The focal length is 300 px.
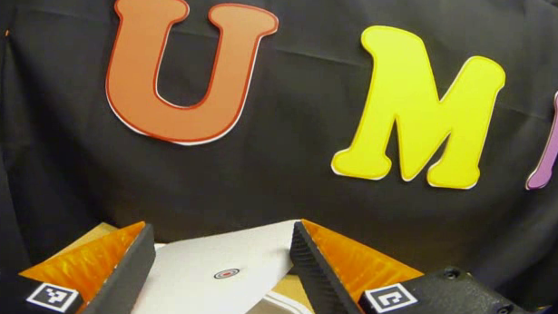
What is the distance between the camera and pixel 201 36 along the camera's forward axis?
447 millimetres

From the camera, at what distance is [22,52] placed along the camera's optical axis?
38.0 cm

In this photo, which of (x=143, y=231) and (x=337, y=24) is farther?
(x=337, y=24)

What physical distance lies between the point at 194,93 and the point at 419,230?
22.16 inches

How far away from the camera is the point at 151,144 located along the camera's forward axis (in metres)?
0.478

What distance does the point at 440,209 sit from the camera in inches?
21.74

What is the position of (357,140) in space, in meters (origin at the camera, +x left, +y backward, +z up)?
(-0.139, -0.504, 0.030)

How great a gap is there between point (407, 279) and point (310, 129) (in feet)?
1.367

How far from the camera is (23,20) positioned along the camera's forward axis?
356 millimetres

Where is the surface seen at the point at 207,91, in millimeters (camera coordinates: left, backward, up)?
(121, -466, 125)

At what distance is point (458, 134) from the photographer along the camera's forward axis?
0.504 metres

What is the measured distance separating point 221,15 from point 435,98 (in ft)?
1.426

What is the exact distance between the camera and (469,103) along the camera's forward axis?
0.488 meters

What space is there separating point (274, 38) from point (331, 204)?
0.356 m

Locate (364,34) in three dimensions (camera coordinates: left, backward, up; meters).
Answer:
(-0.160, -0.456, 0.235)

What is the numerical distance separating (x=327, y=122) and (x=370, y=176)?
143 millimetres

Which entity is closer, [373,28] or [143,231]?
[143,231]

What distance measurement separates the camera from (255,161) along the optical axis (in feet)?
1.651

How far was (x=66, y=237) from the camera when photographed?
21.43 inches

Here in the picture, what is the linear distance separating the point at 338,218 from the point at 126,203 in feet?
1.372
